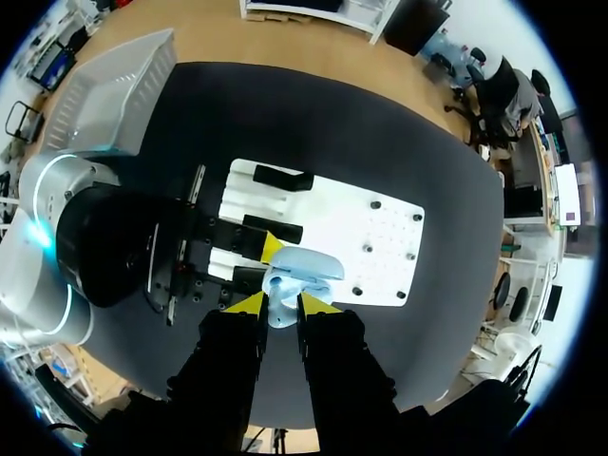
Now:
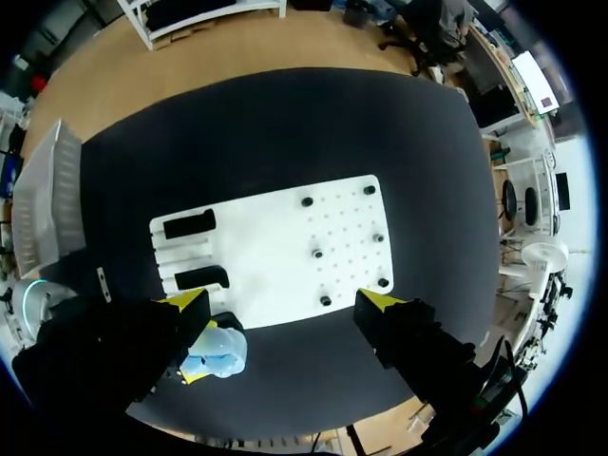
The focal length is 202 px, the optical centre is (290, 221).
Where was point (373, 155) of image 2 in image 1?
[427, 194]
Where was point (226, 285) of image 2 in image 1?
[296, 242]
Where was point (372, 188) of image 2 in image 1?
[420, 217]
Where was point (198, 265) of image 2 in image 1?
[265, 217]
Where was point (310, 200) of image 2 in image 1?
[378, 205]
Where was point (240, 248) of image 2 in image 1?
[311, 218]
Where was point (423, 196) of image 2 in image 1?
[448, 241]
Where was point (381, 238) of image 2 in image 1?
[412, 258]
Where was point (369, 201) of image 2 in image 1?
[414, 226]
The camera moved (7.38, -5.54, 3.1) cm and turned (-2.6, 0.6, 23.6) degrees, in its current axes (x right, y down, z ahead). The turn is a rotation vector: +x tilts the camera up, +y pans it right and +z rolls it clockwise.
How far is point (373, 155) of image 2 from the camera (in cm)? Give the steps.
Same point in image 1: (427, 194)
Lens distortion: too large to triangulate
Depth ~ 24.6 cm
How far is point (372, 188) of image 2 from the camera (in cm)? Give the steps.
Same point in image 1: (420, 217)
Lens distortion: too large to triangulate
Depth ~ 22.9 cm
